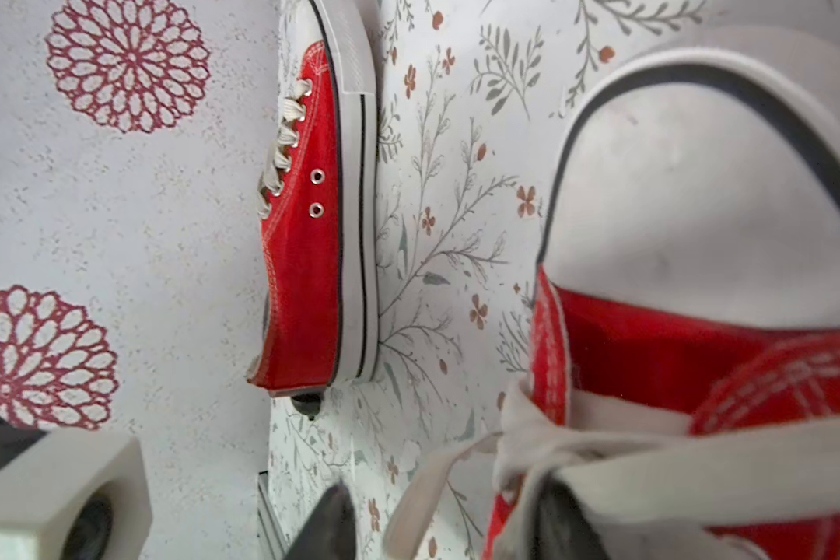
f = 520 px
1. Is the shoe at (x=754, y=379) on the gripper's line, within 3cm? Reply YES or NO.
NO
